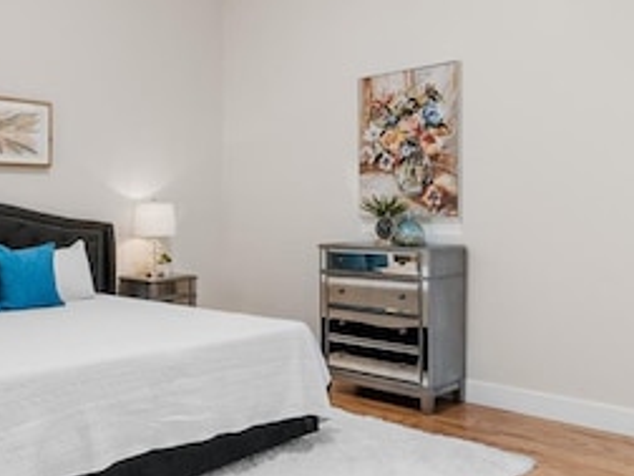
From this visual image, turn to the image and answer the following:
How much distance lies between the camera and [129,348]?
3139mm

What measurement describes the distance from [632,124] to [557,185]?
1.69 feet

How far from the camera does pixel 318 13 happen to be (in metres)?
5.64

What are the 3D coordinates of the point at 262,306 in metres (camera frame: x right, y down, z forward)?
(-0.47, 0.54, 6.10)

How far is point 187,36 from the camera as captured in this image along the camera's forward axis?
6006mm

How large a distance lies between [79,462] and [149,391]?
1.31 feet

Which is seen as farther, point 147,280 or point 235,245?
point 235,245

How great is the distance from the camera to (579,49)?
14.4ft

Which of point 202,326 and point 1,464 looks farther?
point 202,326

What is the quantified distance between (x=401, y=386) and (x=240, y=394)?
1537mm

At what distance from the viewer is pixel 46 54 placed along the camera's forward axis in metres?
5.02

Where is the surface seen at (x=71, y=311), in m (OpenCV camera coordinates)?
(-1.41, 0.41, 4.16)

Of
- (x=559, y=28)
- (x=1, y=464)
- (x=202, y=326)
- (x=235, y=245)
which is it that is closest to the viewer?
(x=1, y=464)

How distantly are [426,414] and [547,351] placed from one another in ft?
2.56

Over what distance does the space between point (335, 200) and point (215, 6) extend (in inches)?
81.9

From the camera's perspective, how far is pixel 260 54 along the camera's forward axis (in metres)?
6.04

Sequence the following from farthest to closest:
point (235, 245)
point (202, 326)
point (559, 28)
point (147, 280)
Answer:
1. point (235, 245)
2. point (147, 280)
3. point (559, 28)
4. point (202, 326)

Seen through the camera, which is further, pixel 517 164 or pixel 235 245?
pixel 235 245

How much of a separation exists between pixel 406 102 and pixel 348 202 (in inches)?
33.2

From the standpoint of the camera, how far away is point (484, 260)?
482cm

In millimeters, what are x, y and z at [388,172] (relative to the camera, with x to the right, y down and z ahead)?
(461, -458, 5248)

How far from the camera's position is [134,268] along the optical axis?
221 inches

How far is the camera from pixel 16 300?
4.16 metres
